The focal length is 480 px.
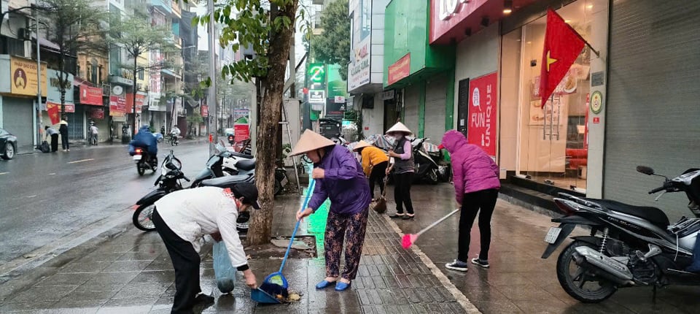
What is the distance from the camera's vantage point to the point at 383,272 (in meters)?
5.28

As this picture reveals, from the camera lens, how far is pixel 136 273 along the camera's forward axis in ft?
17.1

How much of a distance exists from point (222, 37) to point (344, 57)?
3072cm

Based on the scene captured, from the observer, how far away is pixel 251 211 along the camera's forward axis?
6.25 metres

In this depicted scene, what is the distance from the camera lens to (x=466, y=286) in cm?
480

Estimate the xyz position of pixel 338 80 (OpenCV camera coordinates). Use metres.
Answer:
(-1.14, -7.66, 48.59)

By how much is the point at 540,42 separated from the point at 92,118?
115ft

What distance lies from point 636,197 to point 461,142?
2.91m

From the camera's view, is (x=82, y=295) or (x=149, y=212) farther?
(x=149, y=212)

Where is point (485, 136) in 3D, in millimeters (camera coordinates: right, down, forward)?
(3213, -494, 11477)

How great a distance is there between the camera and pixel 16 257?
600cm

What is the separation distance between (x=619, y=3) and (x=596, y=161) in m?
2.32

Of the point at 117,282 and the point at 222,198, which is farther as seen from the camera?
the point at 117,282

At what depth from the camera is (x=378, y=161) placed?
898cm

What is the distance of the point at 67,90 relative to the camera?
30.9 m

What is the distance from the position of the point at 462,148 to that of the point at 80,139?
118ft

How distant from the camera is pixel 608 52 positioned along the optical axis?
23.5 feet

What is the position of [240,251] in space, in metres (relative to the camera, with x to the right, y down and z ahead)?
(-0.84, 0.72, 3.71)

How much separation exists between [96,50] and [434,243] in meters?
36.1

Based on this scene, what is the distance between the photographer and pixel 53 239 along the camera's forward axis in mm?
6957

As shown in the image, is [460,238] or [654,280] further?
[460,238]

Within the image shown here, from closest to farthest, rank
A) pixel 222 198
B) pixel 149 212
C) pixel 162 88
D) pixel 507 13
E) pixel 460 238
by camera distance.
pixel 222 198, pixel 460 238, pixel 149 212, pixel 507 13, pixel 162 88

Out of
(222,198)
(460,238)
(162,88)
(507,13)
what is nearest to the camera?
(222,198)
